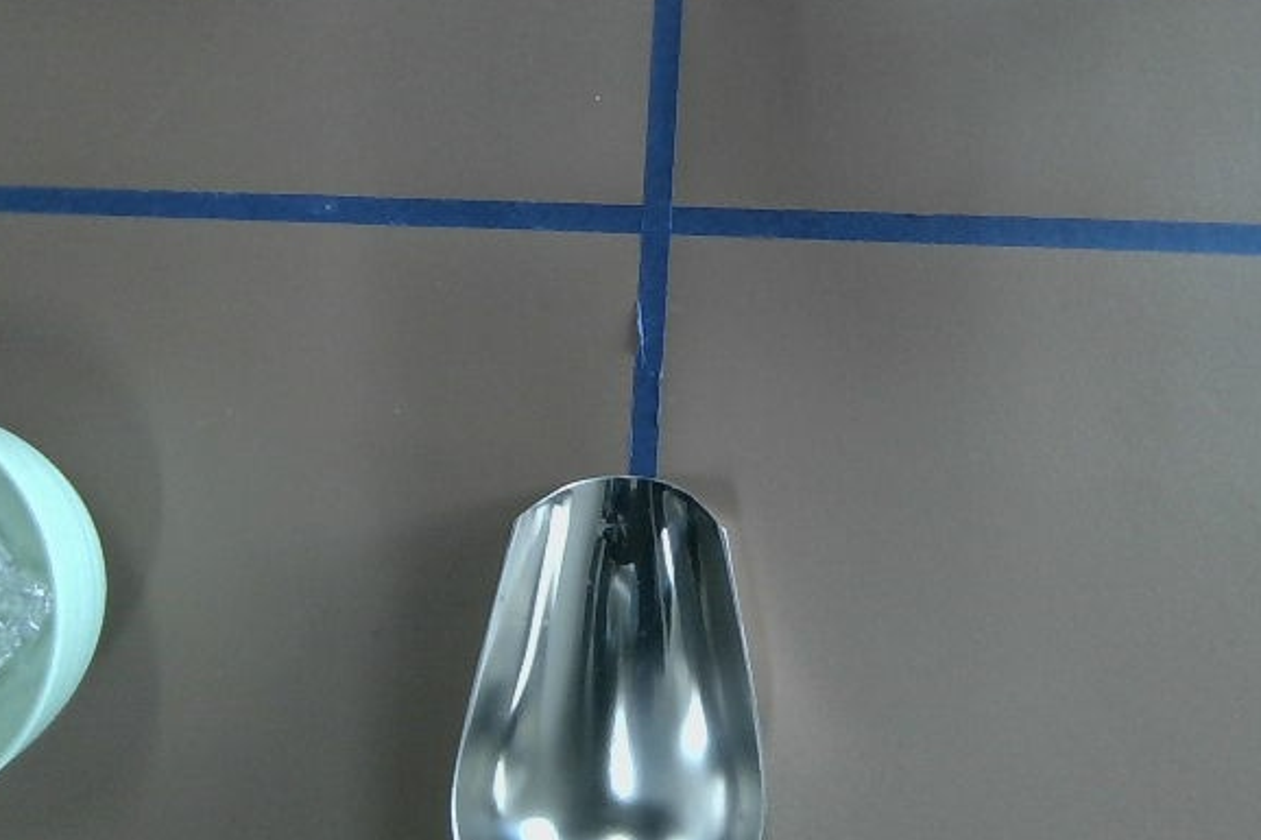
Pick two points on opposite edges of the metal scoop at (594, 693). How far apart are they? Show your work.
Actual size ≈ 9.2 cm
Edges: (472, 693), (751, 693)
Size in the image = 751 - 472 = 279 px
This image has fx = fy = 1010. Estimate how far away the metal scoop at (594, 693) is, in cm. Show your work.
Depth = focal length * actual size / size in the image = 1010 * 9.2 / 279 = 33.3 cm
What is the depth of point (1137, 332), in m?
0.335
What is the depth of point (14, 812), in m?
0.380
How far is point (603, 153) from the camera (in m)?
0.354
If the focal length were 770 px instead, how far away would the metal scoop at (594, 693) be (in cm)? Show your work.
Depth = focal length * actual size / size in the image = 770 * 9.2 / 279 = 25.4 cm
